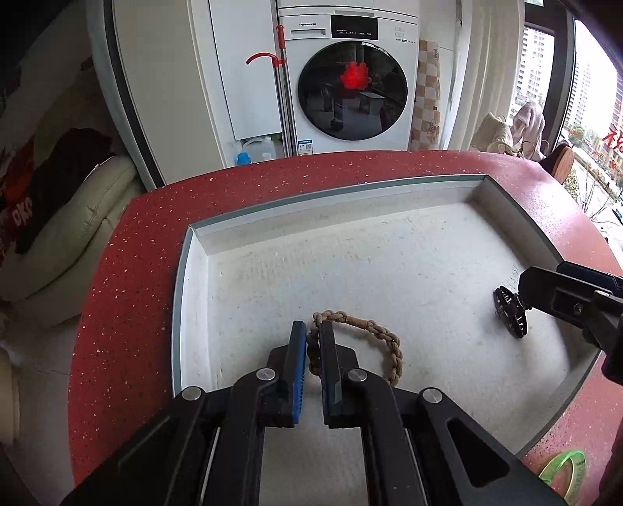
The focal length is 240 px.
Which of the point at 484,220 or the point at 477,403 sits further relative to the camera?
the point at 484,220

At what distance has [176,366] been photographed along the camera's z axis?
102mm

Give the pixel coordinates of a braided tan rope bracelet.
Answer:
(385,336)

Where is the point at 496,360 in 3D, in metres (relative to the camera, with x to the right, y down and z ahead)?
(0.122, 0.062, 0.117)

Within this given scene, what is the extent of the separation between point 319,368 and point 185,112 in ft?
2.680

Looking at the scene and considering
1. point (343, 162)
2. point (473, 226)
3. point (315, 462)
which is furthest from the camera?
point (343, 162)

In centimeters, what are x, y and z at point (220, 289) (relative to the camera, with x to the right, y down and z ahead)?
(-6.9, 1.7, 16.8)

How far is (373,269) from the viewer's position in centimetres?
16.9

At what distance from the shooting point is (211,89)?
0.598 metres

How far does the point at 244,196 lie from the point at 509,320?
272mm

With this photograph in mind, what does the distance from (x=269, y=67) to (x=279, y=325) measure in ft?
3.415

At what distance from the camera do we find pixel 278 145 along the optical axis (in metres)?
1.040

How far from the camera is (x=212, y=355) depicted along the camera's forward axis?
0.137 meters

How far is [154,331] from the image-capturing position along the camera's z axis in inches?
5.95

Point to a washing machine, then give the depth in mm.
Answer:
[351, 78], 775 mm

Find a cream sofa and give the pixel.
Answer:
(66,234)

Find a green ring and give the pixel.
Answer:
(565, 471)

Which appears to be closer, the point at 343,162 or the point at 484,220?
the point at 484,220

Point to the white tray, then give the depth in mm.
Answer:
(241,218), 173 mm

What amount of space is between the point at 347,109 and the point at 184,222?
0.975 m

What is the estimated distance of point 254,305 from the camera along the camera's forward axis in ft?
0.520

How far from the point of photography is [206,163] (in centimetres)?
73.9
